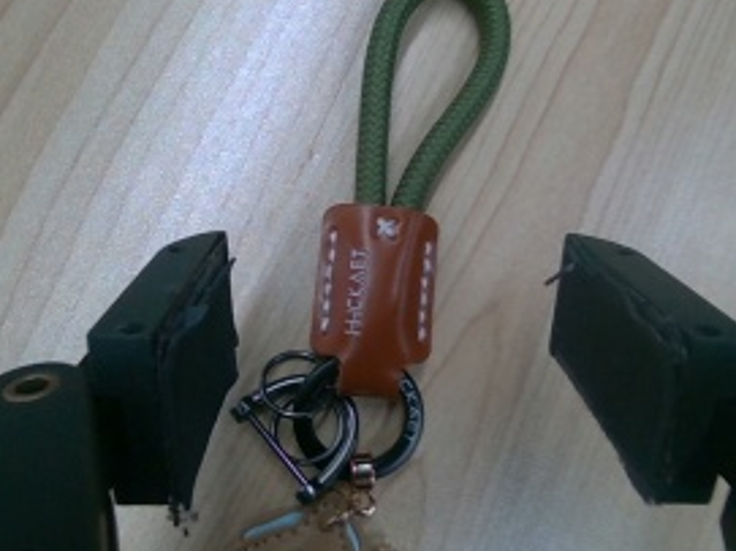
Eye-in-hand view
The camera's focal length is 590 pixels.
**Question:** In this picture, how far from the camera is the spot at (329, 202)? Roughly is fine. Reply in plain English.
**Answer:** It's 14 centimetres away.

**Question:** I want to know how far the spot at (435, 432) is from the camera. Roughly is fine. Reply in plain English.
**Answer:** About 13 centimetres.

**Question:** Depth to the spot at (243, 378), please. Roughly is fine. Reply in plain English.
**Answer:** Estimated at 13 centimetres.

